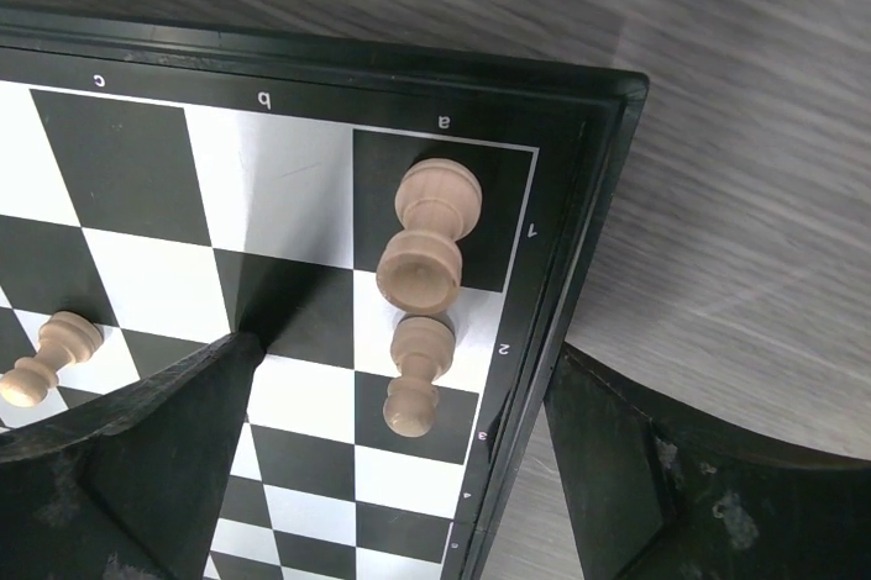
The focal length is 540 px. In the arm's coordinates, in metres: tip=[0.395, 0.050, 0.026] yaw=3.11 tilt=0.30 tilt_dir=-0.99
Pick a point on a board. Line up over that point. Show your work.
Board: at (125, 190)
Where the gripper would land: (392, 345)
Gap right in the image ≈ -0.063 m
Gap up in the image ≈ 0.045 m
Image right, in the arm's axes = (cos(yaw), sin(yaw)) = (cos(3.11), sin(3.11)) = (-1.000, 0.032)
Image up, in the arm's axes = (-sin(yaw), cos(yaw)) = (-0.032, -1.000)
Move = gap right · image right + gap up · image up = -0.063 · (-1.000, 0.032) + 0.045 · (-0.032, -1.000) = (0.062, -0.047) m
Goal = tip + move = (0.395, 0.050) + (0.062, -0.047) = (0.457, 0.003) m
Length of the move = √(0.062² + (-0.047)²) = 0.078 m
Lined up before the move (within 0.02 m)? 0.078 ≥ 0.02, so no
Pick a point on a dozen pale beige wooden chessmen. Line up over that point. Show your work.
Dozen pale beige wooden chessmen: at (437, 191)
Where the gripper would land: (392, 345)
Gap right in the image ≈ 0.012 m
Gap up in the image ≈ 0.055 m
Image right, in the arm's axes = (cos(yaw), sin(yaw)) = (cos(3.11), sin(3.11)) = (-1.000, 0.032)
Image up, in the arm's axes = (-sin(yaw), cos(yaw)) = (-0.032, -1.000)
Move = gap right · image right + gap up · image up = 0.012 · (-1.000, 0.032) + 0.055 · (-0.032, -1.000) = (-0.014, -0.055) m
Goal = tip + move = (0.395, 0.050) + (-0.014, -0.055) = (0.381, -0.005) m
Length of the move = √((-0.014)² + (-0.055)²) = 0.057 m
Lined up before the move (within 0.02 m)? 0.057 ≥ 0.02, so no
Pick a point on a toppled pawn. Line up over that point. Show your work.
Toppled pawn: at (71, 338)
Where the gripper would land: (392, 345)
Gap right in the image ≈ -0.092 m
Gap up in the image ≈ -0.001 m
Image right, in the arm's axes = (cos(yaw), sin(yaw)) = (cos(3.11), sin(3.11)) = (-1.000, 0.032)
Image up, in the arm's axes = (-sin(yaw), cos(yaw)) = (-0.032, -1.000)
Move = gap right · image right + gap up · image up = -0.092 · (-1.000, 0.032) + (-0.001) · (-0.032, -1.000) = (0.092, -0.002) m
Goal = tip + move = (0.395, 0.050) + (0.092, -0.002) = (0.487, 0.048) m
Length of the move = √(0.092² + (-0.002)²) = 0.092 m
Lined up before the move (within 0.02 m)? 0.092 ≥ 0.02, so no
